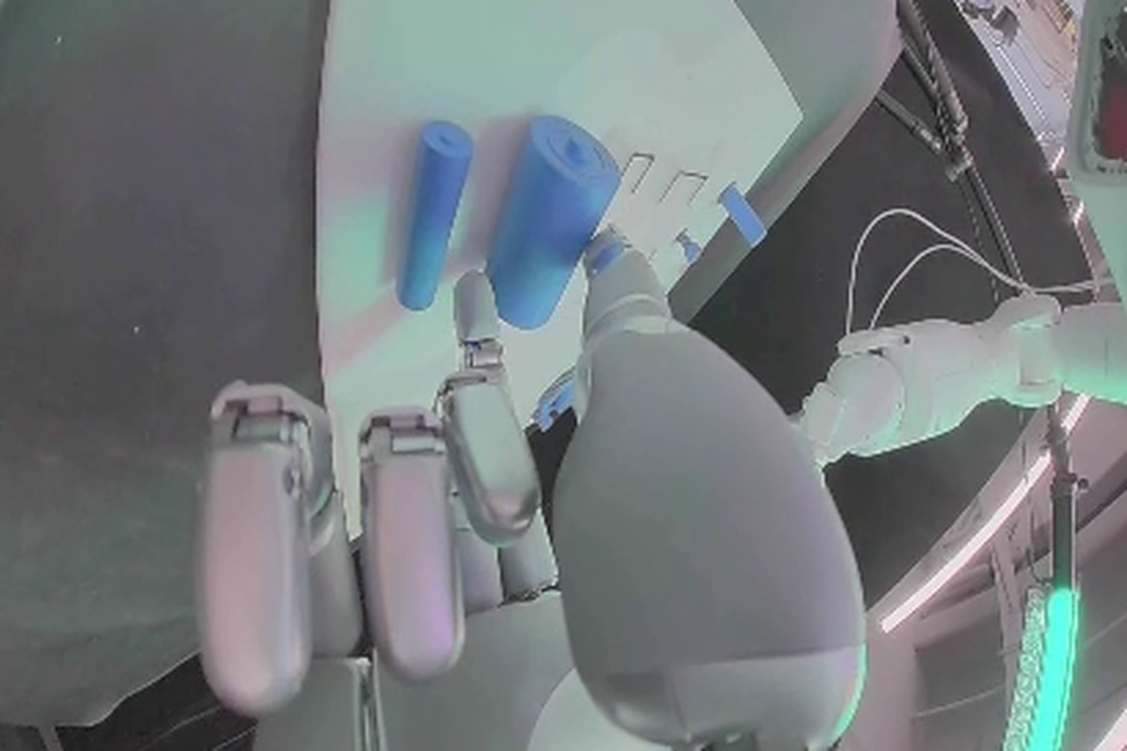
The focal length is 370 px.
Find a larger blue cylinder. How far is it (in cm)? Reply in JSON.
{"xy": [553, 221], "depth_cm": 10.9}
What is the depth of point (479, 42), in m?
0.076
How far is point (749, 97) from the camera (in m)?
0.181
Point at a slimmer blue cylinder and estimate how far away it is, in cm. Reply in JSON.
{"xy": [435, 213], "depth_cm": 9.2}
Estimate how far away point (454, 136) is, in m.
0.085
